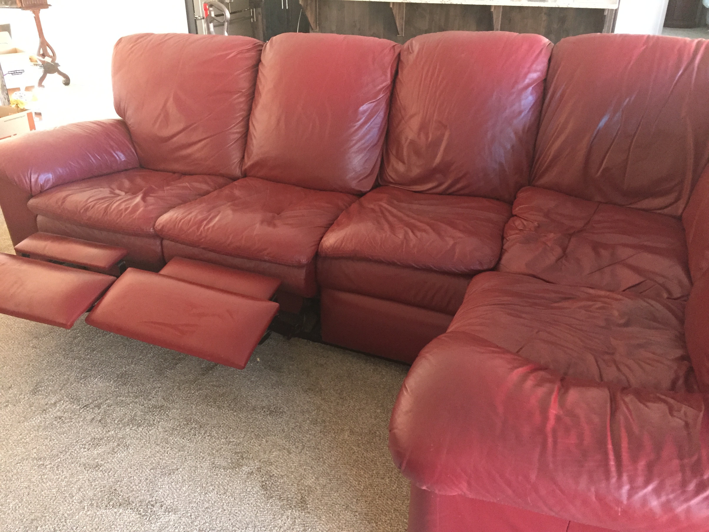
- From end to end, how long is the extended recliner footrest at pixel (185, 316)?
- About 0.49 m.
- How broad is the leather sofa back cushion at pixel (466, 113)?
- I'd estimate 0.63 m.
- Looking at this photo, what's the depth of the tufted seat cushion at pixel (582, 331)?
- The tufted seat cushion at pixel (582, 331) sits about 1.69 m away.
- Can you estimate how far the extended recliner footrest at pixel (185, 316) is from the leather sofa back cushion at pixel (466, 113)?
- Straight line: 1.15 m.
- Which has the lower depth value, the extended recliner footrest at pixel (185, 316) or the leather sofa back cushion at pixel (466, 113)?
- The extended recliner footrest.
